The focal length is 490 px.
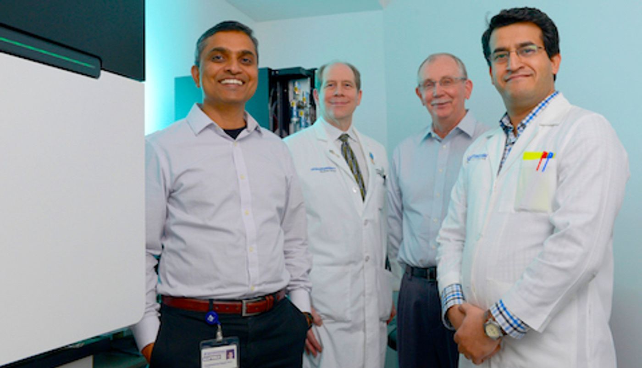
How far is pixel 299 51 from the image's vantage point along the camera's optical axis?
4.11 meters

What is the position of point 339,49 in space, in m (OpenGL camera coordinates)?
(0.15, 1.10, -4.04)

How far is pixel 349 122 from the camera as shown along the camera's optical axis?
258cm

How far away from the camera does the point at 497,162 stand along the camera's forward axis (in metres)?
1.64

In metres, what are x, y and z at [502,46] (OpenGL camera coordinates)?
(0.60, 0.45, -1.63)

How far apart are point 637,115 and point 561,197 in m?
1.46

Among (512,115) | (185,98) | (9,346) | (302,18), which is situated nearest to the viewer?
(9,346)

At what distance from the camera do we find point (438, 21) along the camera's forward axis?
3.63 metres

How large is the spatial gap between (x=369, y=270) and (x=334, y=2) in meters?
2.34

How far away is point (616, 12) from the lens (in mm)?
2600

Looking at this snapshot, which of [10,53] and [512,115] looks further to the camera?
[512,115]

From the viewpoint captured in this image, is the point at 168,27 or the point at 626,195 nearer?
the point at 626,195

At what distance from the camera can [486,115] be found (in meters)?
3.38

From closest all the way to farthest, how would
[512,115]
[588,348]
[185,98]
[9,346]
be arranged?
[9,346] < [588,348] < [512,115] < [185,98]

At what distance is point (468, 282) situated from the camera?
1586 mm

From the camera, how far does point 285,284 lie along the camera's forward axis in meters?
1.70

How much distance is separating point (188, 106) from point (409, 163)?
1397 mm

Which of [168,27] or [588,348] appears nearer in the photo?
[588,348]

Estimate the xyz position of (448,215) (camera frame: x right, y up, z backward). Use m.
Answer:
(0.48, -0.12, -1.87)

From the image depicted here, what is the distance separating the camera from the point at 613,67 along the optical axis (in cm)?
262

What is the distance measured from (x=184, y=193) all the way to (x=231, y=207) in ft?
0.52

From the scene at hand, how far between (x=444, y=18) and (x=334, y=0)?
32.8 inches

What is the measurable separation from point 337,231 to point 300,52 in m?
2.25
